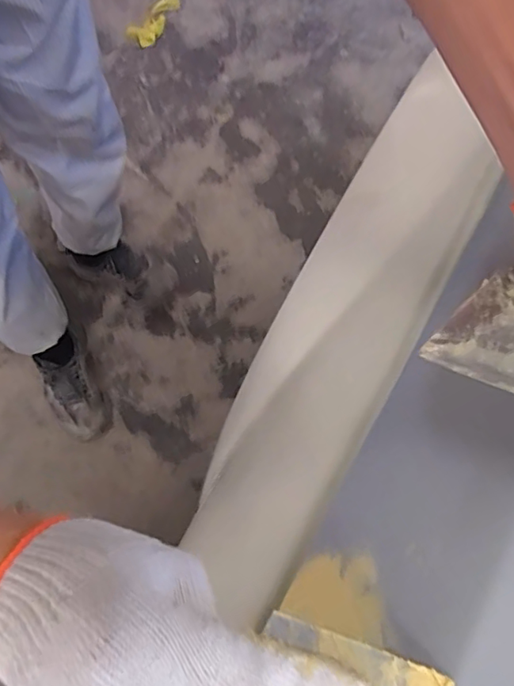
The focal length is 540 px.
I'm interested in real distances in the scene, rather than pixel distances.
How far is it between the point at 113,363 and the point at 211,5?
3.161 ft

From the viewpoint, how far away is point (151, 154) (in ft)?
4.207

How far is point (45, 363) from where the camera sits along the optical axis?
3.373ft

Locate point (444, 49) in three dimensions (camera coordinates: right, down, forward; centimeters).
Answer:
(8.5, -13.3, 25.0)

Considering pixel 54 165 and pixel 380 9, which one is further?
pixel 380 9

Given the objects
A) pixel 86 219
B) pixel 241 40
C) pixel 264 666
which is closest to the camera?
pixel 264 666

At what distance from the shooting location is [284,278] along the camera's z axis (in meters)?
1.208

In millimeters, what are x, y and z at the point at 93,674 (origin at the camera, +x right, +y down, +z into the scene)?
(-51, 103, 163)

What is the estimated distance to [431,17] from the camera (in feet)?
0.800

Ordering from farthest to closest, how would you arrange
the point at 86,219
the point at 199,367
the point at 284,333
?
the point at 199,367, the point at 86,219, the point at 284,333

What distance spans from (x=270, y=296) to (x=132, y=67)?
2.216ft

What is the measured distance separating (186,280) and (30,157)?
445 mm

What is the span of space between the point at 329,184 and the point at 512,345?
3.739ft

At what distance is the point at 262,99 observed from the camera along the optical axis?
1328 mm

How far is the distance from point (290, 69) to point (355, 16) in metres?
0.234

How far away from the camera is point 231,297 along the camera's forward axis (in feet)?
3.932

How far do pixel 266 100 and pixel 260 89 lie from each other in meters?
0.033

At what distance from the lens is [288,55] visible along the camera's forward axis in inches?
53.16

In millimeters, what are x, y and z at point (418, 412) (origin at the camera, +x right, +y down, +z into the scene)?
(87, 37, 290)

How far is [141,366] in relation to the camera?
1147 mm

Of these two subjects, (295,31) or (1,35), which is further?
(295,31)

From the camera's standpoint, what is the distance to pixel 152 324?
1170 millimetres
